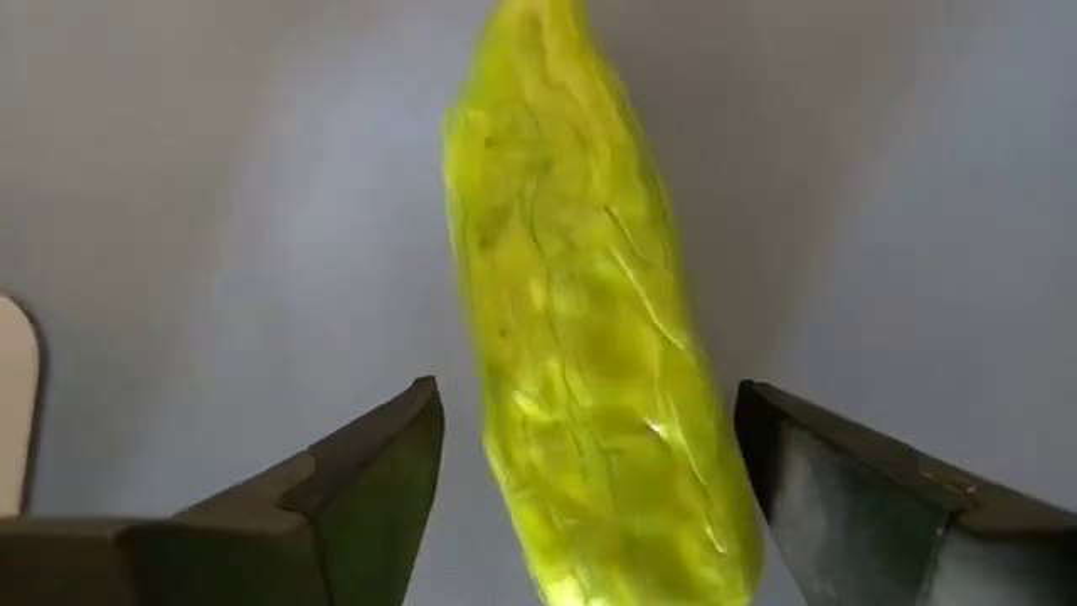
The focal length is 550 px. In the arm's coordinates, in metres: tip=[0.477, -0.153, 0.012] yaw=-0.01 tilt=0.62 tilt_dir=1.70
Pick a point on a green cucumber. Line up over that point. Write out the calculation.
Green cucumber: at (581, 339)
Spot straight below the gripper: (593, 403)
Offset right in the image ≈ -0.002 m
Offset up in the image ≈ 0.009 m
Image right, in the arm's axes = (cos(yaw), sin(yaw)) = (cos(-0.01), sin(-0.01)) = (1.000, -0.010)
Image up, in the arm's axes = (-sin(yaw), cos(yaw)) = (0.010, 1.000)
Move = offset right × image right + offset up × image up = -0.002 × (1.000, -0.010) + 0.009 × (0.010, 1.000) = (-0.002, 0.009) m
New position = tip + move = (0.477, -0.153) + (-0.002, 0.009) = (0.475, -0.144) m
Length of the move = √((-0.002)² + 0.009²) = 0.009 m
Lined up already (within 0.02 m)? 0.009 < 0.02, so yes
